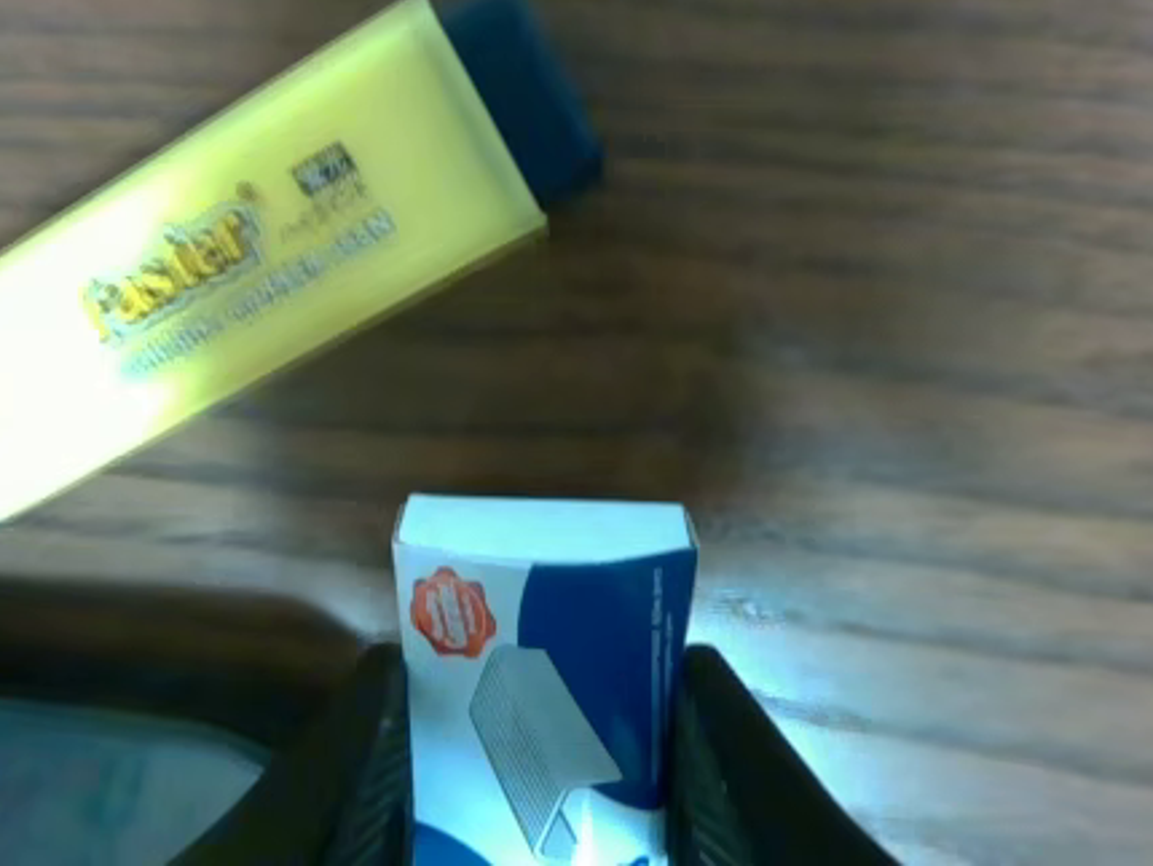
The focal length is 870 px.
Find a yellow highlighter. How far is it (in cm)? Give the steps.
Position in the image: (371, 178)
Edge pixels: (51, 220), (164, 431)
Size in pixels = √((164 − 51)² + (431 − 220)²) = 239 px
Actual size ≈ 2.5 cm
Depth = focal length × actual size / size in pixels = 870 × 2.5 / 239 = 9.1 cm
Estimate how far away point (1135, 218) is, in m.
0.10
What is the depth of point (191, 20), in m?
0.10
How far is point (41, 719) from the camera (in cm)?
9.4
